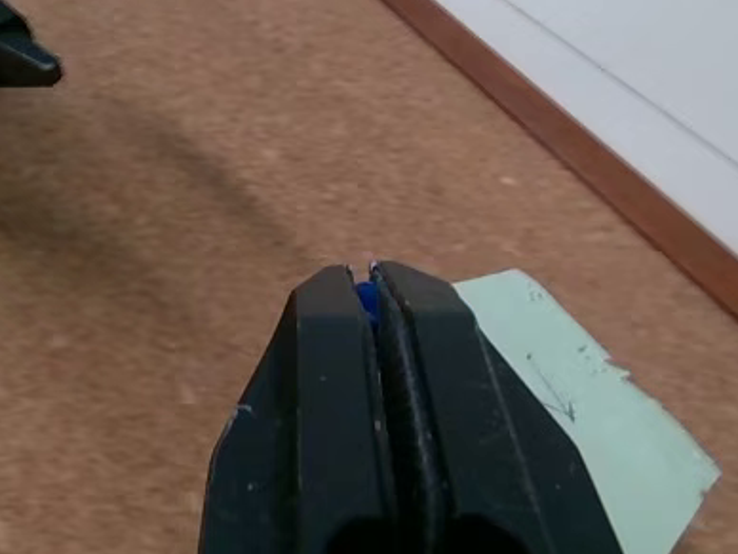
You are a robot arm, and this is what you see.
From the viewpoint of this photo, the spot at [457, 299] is 8.4 centimeters away.
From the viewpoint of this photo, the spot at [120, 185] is 21.3 centimeters away.
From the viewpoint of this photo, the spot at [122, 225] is 20.5 centimeters away.
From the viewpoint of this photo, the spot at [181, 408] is 17.5 centimeters away.
